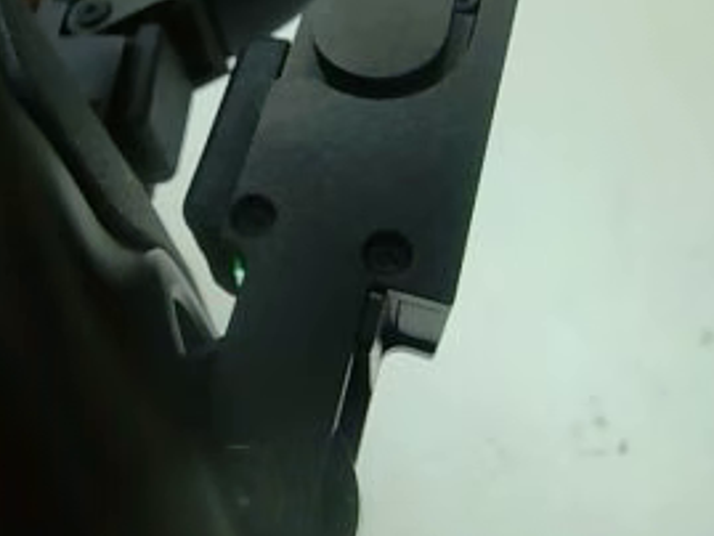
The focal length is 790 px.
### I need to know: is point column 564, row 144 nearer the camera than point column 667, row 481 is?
nope

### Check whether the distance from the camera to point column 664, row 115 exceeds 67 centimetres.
nope

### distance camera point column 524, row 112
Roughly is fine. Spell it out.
thirty centimetres

